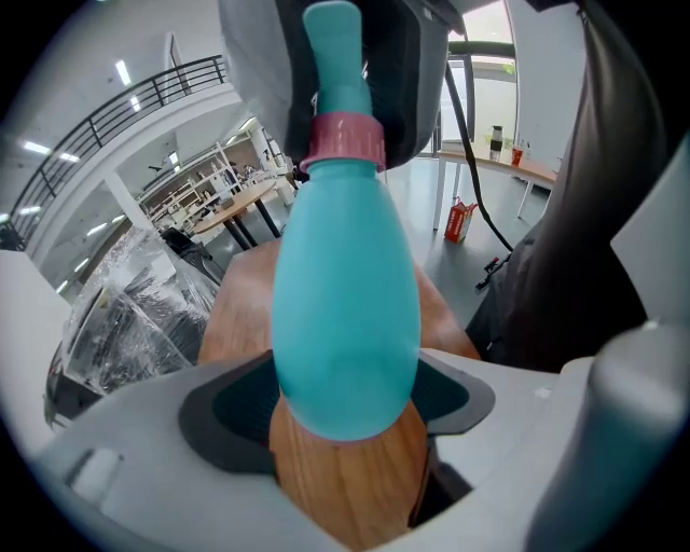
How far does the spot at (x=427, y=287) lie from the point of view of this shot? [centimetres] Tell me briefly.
Estimated at 31.7 centimetres.
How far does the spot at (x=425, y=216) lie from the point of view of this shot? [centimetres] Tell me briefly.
Estimated at 168.4 centimetres.
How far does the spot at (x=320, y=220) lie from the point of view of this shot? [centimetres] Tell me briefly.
Estimated at 5.0 centimetres.
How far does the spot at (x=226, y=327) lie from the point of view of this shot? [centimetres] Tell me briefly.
Estimated at 35.5 centimetres.
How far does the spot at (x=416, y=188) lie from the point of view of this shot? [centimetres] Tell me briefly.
Estimated at 223.0 centimetres.
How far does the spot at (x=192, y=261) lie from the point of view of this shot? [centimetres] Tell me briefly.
Estimated at 97.7 centimetres.
